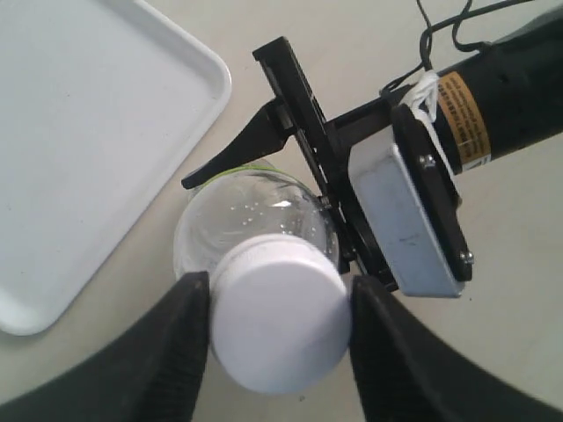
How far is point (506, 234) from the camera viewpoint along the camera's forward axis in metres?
0.36

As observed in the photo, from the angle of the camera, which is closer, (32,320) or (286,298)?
(286,298)

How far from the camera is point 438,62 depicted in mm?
373

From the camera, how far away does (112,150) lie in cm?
35.1

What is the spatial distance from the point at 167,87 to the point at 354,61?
159 mm

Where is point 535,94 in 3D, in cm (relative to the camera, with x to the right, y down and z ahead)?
(12.8, -4.9, 22.0)

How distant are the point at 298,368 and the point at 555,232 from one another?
36.6cm

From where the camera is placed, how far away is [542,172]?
14.44 inches

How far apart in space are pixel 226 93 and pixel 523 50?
0.709 feet

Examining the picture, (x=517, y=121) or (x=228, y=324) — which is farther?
(x=517, y=121)

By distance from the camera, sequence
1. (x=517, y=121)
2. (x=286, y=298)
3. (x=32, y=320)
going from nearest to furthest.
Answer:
(x=286, y=298)
(x=517, y=121)
(x=32, y=320)

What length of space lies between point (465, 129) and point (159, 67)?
0.25 meters

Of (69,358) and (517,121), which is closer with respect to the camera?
(517,121)

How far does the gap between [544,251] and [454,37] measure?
0.633 feet

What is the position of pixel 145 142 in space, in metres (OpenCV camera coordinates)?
(-0.109, -0.039, 0.353)

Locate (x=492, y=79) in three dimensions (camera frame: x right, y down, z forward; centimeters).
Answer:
(11.0, -5.8, 22.7)

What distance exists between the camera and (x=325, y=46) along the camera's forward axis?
0.37m

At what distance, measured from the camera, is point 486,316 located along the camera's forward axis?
13.85 inches

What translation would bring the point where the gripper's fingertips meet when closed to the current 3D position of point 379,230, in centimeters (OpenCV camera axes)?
(4.2, -1.5, 6.8)

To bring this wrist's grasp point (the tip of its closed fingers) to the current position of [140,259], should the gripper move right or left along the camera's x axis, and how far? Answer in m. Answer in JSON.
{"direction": "left", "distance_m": 0.112}

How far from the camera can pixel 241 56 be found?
366 mm

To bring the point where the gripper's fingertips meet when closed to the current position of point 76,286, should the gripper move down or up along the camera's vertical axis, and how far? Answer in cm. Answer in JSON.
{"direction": "down", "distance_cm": 4.1}

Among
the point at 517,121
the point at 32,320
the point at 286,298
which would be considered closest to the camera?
the point at 286,298

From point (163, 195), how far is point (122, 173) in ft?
0.12

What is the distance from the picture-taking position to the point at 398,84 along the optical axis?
1.210 feet

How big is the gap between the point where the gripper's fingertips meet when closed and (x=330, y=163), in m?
0.13

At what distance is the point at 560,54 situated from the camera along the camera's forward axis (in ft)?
0.70
